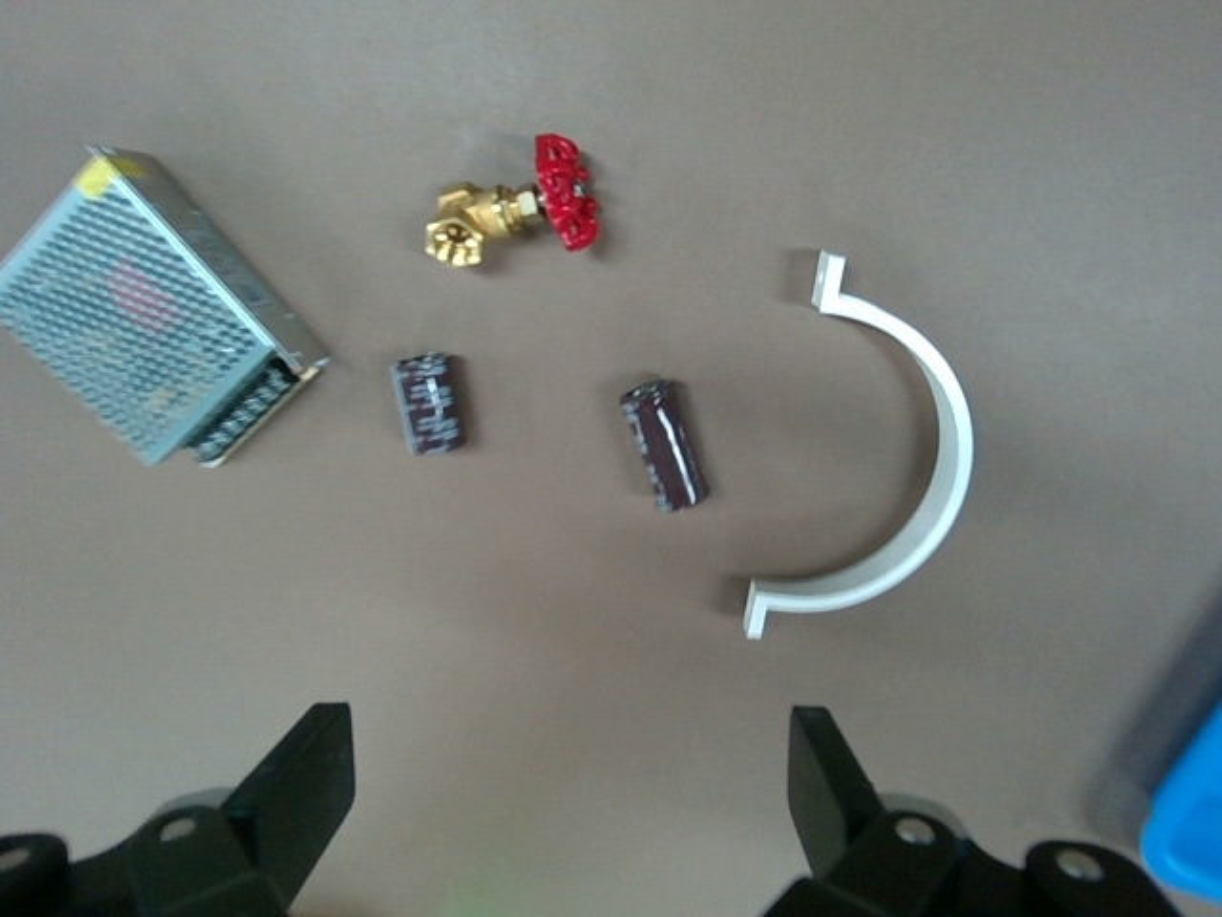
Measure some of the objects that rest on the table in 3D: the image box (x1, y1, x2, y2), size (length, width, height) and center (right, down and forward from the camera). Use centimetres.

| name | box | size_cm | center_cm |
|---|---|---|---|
| brass valve | [426, 183, 544, 267] | [5.0, 3.6, 3.6] | [-5.6, -10.8, 34.5] |
| black cylindrical capacitor | [621, 380, 708, 512] | [6.3, 2.6, 2.5] | [2.8, -0.8, 37.6] |
| black cylindrical capacitor | [391, 352, 466, 455] | [4.7, 2.7, 2.7] | [-9.0, -2.9, 37.7] |
| white curved handle | [745, 252, 974, 640] | [19.2, 9.4, 2.6] | [12.8, 0.3, 37.2] |

